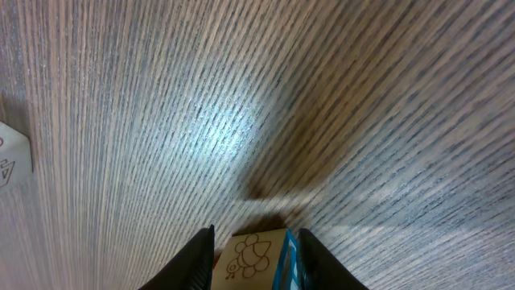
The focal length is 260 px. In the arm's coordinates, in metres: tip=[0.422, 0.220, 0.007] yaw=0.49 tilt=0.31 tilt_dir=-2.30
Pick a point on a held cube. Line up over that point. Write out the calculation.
Held cube: at (251, 256)
Going straight down, the gripper lands at: (265, 210)
Offset right in the image ≈ -0.001 m
Offset up in the image ≈ -0.012 m
Image right, in the arm's axes = (cos(yaw), sin(yaw)) = (cos(0.49), sin(0.49)) = (0.882, 0.471)
Image up, in the arm's axes = (-sin(yaw), cos(yaw)) = (-0.471, 0.882)
Move = offset right × image right + offset up × image up = -0.001 × (0.882, 0.471) + (-0.012) × (-0.471, 0.882) = (0.005, -0.011) m
Goal = tip + move = (0.422, 0.220) + (0.005, -0.011) = (0.427, 0.209) m
Length of the move = √(0.005² + (-0.011)²) = 0.012 m
Lined up before the move (within 0.02 m)? 0.012 < 0.02, so yes
